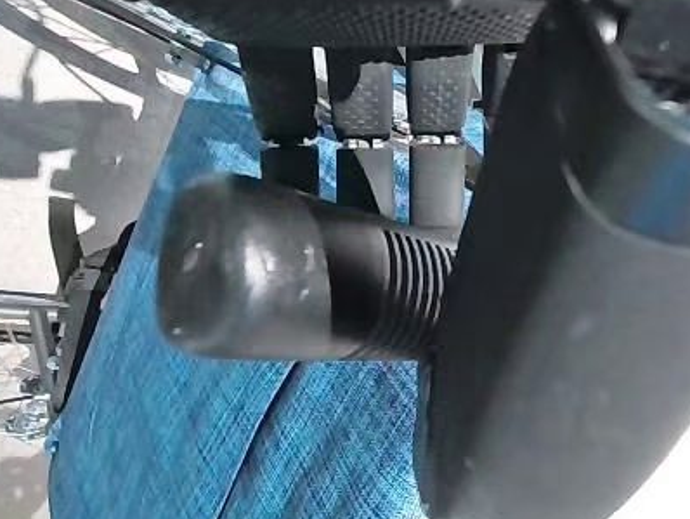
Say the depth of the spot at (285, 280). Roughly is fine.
3 in.
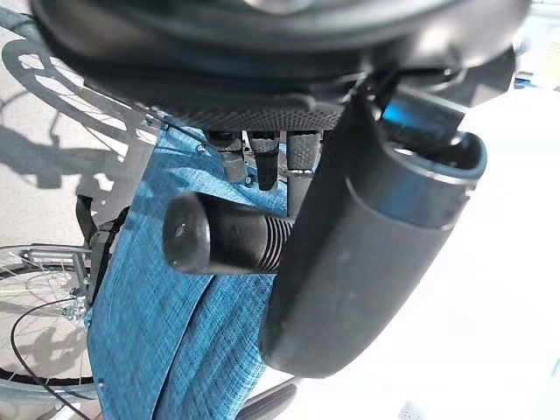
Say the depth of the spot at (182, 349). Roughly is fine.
10 in.
